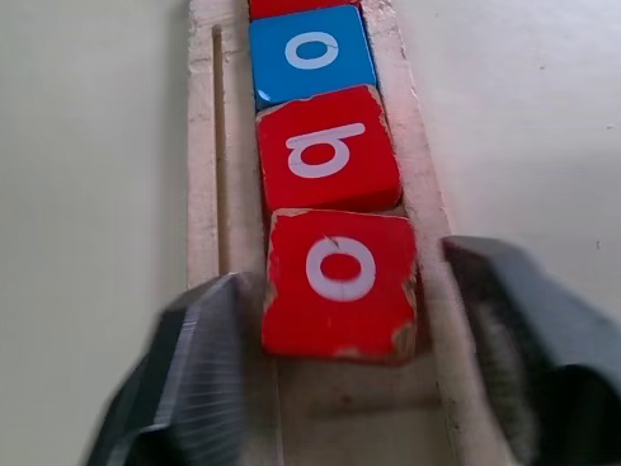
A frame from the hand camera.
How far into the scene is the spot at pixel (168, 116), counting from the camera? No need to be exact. 6 in
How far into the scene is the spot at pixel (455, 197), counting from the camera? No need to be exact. 5 in
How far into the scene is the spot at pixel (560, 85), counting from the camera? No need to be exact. 5 in
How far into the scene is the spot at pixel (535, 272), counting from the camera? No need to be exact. 3 in
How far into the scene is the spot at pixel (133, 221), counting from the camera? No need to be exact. 5 in
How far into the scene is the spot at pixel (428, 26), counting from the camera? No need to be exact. 6 in
